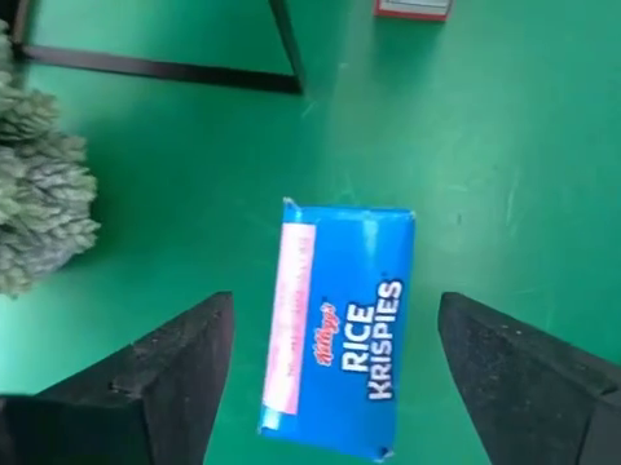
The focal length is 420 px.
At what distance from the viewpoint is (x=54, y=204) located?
187 mm

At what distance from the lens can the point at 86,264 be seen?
25.8 cm

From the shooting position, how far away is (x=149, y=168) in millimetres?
257

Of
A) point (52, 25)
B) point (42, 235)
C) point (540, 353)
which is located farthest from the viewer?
point (52, 25)

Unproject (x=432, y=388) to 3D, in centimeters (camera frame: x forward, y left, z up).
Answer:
(23.6, -6.9, -8.8)

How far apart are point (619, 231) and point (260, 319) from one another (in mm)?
205

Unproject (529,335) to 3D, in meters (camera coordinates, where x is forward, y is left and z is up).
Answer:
(0.080, -0.042, -0.020)

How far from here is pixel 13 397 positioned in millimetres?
36

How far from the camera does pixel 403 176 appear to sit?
24.2 cm

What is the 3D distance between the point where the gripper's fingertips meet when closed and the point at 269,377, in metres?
0.033

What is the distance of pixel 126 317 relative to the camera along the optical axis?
0.255m

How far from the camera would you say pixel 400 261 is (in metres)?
0.117

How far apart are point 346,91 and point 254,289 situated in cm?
12.9

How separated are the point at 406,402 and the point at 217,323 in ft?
0.601

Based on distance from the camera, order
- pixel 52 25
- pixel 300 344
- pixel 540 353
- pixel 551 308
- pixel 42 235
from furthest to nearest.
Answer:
pixel 52 25 > pixel 551 308 > pixel 42 235 > pixel 300 344 > pixel 540 353

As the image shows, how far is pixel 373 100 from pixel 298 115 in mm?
45

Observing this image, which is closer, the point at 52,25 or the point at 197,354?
the point at 197,354

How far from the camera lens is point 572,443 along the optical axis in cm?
6.2

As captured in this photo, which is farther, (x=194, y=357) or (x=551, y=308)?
(x=551, y=308)

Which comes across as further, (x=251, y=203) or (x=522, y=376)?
(x=251, y=203)

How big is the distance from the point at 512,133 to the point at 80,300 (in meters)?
0.277

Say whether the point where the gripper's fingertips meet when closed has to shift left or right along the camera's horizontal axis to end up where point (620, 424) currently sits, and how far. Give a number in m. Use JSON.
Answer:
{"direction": "right", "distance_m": 0.033}

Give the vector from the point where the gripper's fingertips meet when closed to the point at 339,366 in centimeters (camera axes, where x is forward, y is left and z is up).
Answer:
(0.7, -0.1, -1.7)

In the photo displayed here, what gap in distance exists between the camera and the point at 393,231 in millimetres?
117

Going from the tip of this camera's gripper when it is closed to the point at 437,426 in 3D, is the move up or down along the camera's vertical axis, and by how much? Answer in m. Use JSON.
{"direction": "down", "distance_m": 0.089}

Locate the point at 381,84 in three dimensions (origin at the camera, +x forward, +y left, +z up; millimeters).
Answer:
(245, -41, 86)
